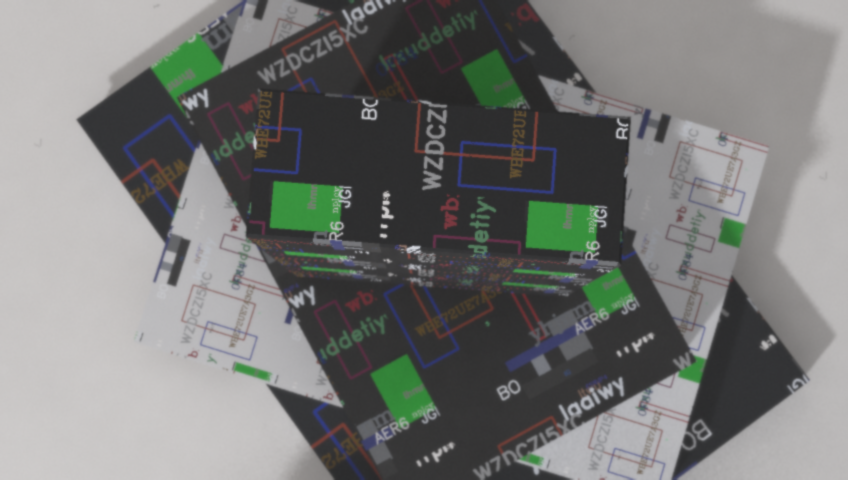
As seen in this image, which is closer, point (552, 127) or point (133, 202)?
point (552, 127)

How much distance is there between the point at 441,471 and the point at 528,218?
18.5cm

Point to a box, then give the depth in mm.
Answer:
(437, 192), 417 mm

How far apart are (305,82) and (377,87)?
1.01 inches

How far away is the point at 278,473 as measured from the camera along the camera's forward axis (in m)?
0.643

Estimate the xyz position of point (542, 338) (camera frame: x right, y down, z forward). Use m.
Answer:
(0.042, 0.035, 0.582)

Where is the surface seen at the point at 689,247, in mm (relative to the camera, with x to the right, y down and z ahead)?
(98, 3, 612)

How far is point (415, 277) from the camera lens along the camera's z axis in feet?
1.753

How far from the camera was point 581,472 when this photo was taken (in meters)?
0.605

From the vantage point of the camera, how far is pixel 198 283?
2.004 feet

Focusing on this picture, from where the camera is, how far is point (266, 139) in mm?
418

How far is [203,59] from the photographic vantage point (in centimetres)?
64.1

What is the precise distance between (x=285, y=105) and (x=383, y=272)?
11.4cm

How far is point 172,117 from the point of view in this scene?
0.639 metres

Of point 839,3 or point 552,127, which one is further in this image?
point 839,3

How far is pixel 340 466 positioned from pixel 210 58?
0.542 ft

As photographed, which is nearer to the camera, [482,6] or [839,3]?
[482,6]

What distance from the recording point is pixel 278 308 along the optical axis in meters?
0.610
